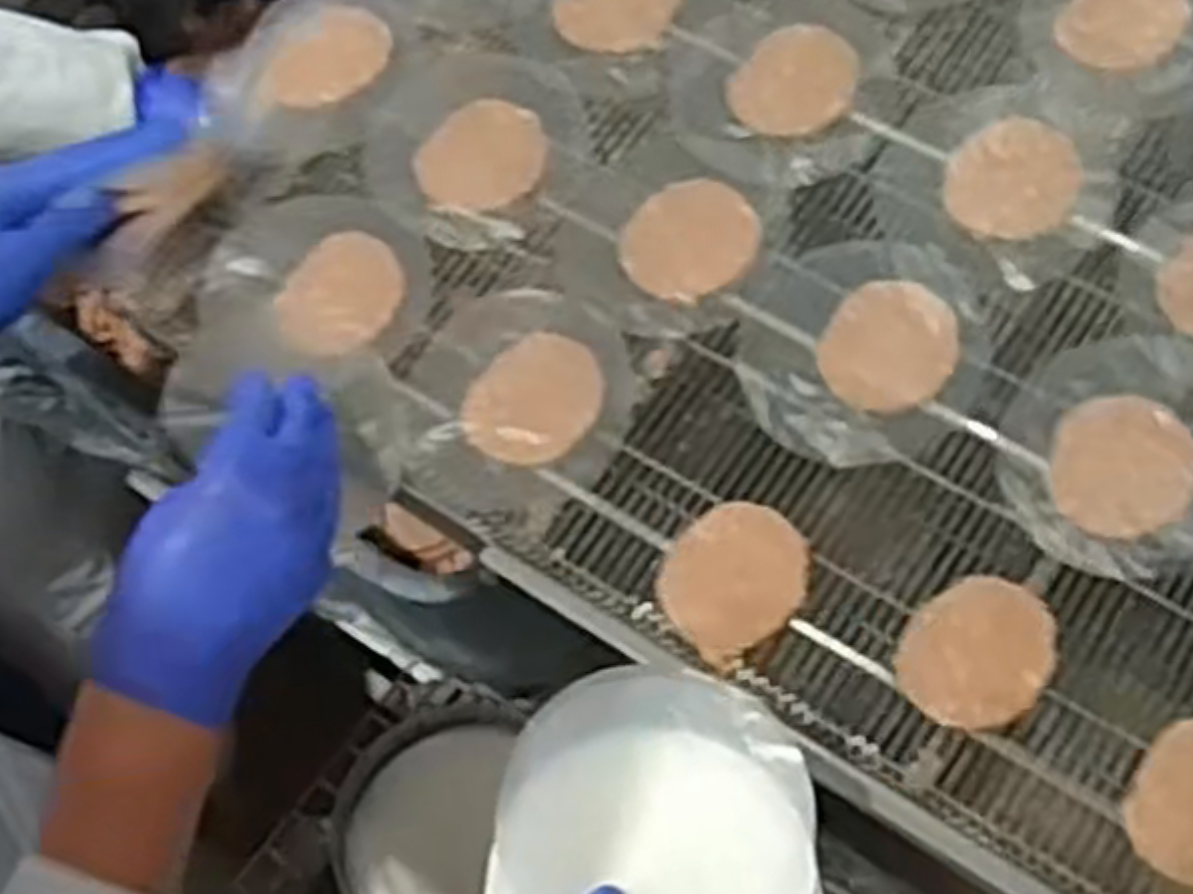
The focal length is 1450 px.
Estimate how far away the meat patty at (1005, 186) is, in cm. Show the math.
Endpoints: (942, 180), (1085, 180)
Real span ≈ 7.4 cm
Span in pixels = 1085 − 942 = 143 px
Depth = focal length × real span / span in pixels = 1450 × 7.4 / 143 = 75.0 cm
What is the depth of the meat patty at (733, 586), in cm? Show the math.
Endpoints: (677, 634), (793, 524)
Real span ≈ 7.4 cm
Span in pixels = √((793 − 677)² + (634 − 524)²) = 160 px
Depth = focal length × real span / span in pixels = 1450 × 7.4 / 160 = 67.1 cm
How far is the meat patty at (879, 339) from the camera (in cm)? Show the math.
Endpoints: (814, 355), (961, 355)
Real span ≈ 7.2 cm
Span in pixels = 961 − 814 = 147 px
Depth = focal length × real span / span in pixels = 1450 × 7.2 / 147 = 71.0 cm
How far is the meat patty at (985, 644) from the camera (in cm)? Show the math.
Endpoints: (892, 658), (1058, 657)
Real span ≈ 7.4 cm
Span in pixels = √((1058 − 892)² + (658 − 657)²) = 166 px
Depth = focal length × real span / span in pixels = 1450 × 7.4 / 166 = 64.6 cm
